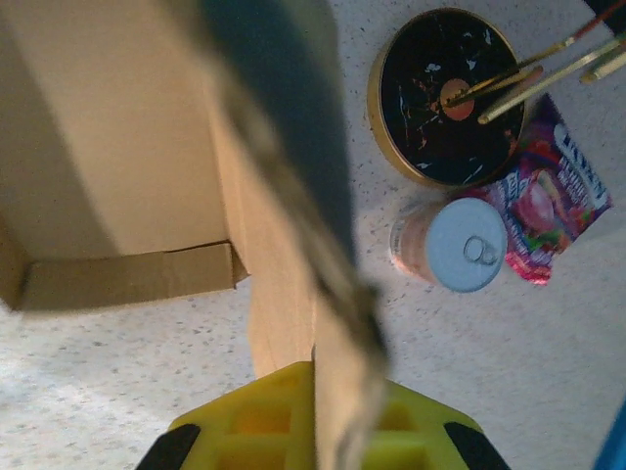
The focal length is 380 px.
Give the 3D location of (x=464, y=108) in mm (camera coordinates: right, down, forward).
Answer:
(133, -116, 338)

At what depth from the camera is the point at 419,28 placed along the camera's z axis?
32.1cm

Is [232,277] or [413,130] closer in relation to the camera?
[232,277]

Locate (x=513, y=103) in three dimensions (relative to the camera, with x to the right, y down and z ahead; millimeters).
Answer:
(113, -77, 216)

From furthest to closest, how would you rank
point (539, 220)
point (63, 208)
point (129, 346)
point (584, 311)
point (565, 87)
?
point (584, 311), point (565, 87), point (539, 220), point (129, 346), point (63, 208)

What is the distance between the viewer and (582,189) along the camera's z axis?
35.8 centimetres

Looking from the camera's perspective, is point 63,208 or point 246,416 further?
point 63,208

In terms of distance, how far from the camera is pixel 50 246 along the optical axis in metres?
0.252

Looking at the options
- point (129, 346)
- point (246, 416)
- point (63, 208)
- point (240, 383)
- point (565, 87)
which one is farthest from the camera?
point (565, 87)

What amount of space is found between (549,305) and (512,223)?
13.0 centimetres

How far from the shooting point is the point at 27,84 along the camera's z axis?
191mm

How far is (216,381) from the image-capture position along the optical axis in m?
0.311

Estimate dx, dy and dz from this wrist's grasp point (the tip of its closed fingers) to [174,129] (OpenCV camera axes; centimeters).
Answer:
(-8.4, -9.9, 13.2)

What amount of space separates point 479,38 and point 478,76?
0.034 m

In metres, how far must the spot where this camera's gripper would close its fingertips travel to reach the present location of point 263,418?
0.023

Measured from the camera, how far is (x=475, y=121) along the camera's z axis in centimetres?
34.3

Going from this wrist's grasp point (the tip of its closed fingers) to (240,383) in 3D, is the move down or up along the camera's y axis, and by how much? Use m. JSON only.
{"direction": "down", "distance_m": 0.085}

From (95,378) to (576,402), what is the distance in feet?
1.615

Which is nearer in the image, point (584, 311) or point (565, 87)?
point (565, 87)

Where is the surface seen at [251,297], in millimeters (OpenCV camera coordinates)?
(-51, 48, 314)

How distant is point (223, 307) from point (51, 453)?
161mm

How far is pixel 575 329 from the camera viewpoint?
42.3 cm

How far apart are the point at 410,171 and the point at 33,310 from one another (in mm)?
297

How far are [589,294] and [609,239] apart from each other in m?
0.067

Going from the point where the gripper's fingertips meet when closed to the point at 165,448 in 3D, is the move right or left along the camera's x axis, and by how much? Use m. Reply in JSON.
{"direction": "left", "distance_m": 0.024}

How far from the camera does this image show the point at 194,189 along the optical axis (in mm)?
255

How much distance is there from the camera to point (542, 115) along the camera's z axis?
1.211ft
